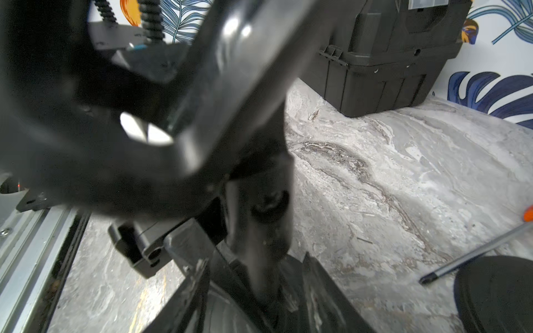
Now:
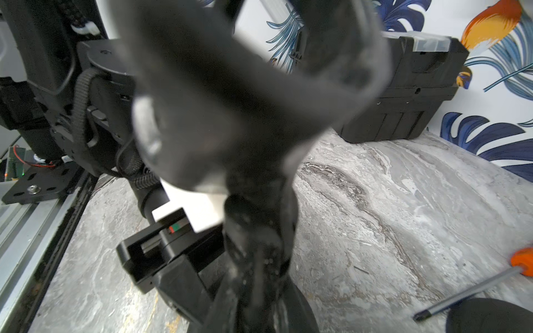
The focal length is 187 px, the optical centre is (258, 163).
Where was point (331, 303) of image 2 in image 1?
[334, 274]
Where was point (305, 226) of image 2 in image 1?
[306, 204]
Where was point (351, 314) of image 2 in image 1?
[355, 283]
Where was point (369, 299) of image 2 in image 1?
[373, 267]
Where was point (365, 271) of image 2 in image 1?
[369, 241]
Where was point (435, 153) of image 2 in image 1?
[442, 117]
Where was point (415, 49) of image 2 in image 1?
[410, 6]
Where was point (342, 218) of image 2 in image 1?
[344, 192]
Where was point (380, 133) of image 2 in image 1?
[381, 104]
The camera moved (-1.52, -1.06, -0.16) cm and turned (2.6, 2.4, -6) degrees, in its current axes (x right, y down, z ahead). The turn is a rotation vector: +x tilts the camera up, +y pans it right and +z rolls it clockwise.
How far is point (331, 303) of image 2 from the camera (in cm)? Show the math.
Same point in image 1: (334, 274)
Lens distortion: small, but non-square pixels can throw off triangulation
Depth ≈ 17.9 cm
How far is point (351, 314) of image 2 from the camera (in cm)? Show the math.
Same point in image 1: (355, 283)
Lens distortion: small, but non-square pixels can throw off triangulation
Depth ≈ 17.4 cm
